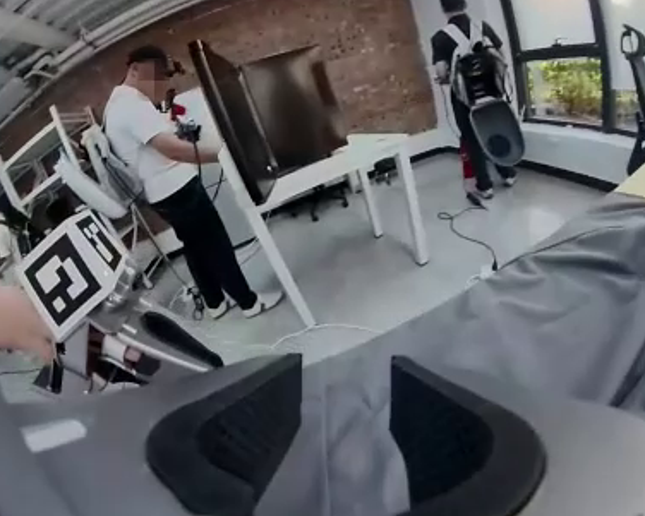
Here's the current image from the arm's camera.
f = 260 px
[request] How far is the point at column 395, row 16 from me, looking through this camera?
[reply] Close to 2.14 metres.
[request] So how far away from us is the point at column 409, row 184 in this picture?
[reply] It's about 1.18 metres away.
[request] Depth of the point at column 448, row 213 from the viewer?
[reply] 1.77 metres, roughly.
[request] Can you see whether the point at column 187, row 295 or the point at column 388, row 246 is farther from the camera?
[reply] The point at column 187, row 295 is farther.
